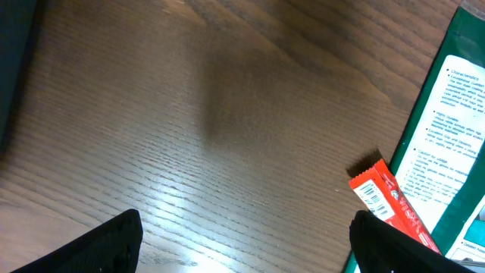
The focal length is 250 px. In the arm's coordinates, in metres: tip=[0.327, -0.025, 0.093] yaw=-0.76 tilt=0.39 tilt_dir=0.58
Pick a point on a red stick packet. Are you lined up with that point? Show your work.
Red stick packet: pixel (374, 185)
Where the gripper would land: (232, 168)
Offset right in the picture ≈ 0.111 m
Offset up in the picture ≈ -0.011 m
Picture right, in the arm's axes = (cos(yaw), sin(yaw)) = (cos(-0.76), sin(-0.76)) = (0.725, -0.689)
Picture up, in the arm's axes = (-sin(yaw), cos(yaw)) = (0.689, 0.725)
Move = offset right × picture right + offset up × picture up = 0.111 × (0.725, -0.689) + (-0.011) × (0.689, 0.725) = (0.073, -0.084) m
New position = tip + move = (0.327, -0.025) + (0.073, -0.084) = (0.400, -0.109) m
Distance to move = √(0.073² + (-0.084)²) = 0.111 m
Lined up (within 0.02 m)? 0.111 ≥ 0.02, so no
